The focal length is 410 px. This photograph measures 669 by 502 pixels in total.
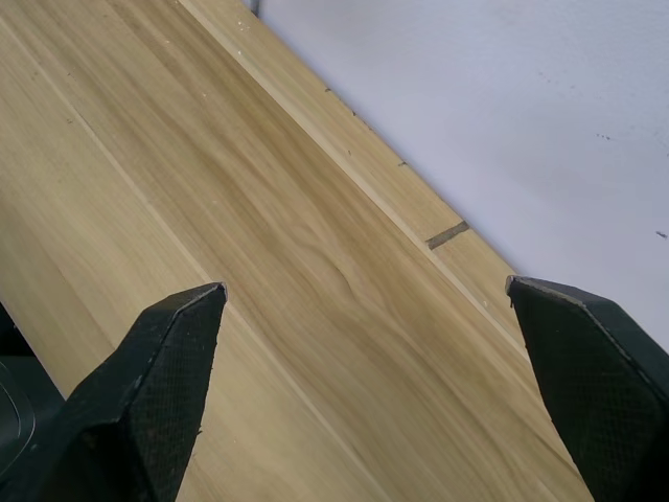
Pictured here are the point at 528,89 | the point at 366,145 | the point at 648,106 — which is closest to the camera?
the point at 648,106

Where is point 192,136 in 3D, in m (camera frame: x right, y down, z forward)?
(-0.104, -0.084, 0.296)

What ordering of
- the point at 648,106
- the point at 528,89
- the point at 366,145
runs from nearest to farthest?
the point at 648,106 < the point at 528,89 < the point at 366,145

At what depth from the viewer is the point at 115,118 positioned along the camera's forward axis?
0.943ft

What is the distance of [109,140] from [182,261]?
0.350 ft

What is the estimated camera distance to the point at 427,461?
0.766 ft

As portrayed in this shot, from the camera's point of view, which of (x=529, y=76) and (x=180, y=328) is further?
(x=529, y=76)

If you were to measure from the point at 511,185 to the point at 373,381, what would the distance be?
18.4cm

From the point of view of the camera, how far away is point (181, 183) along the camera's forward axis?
0.28m

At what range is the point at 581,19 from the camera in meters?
0.22

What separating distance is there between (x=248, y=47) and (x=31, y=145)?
7.36 inches

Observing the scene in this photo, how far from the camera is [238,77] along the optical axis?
33.4 cm

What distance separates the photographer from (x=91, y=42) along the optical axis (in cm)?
31.4

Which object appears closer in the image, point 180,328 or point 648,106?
point 180,328

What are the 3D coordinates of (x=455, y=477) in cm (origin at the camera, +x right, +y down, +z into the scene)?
(6.9, 12.9, 23.3)

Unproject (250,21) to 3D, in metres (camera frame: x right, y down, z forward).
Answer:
(-0.079, -0.212, 0.371)

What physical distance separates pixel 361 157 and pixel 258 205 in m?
0.10

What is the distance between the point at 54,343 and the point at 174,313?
19.3 centimetres

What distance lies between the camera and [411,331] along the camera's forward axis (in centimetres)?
26.7

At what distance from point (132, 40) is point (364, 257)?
258mm

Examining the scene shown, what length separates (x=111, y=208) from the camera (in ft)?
0.84

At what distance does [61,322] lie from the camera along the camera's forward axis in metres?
0.22

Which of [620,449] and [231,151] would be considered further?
[231,151]
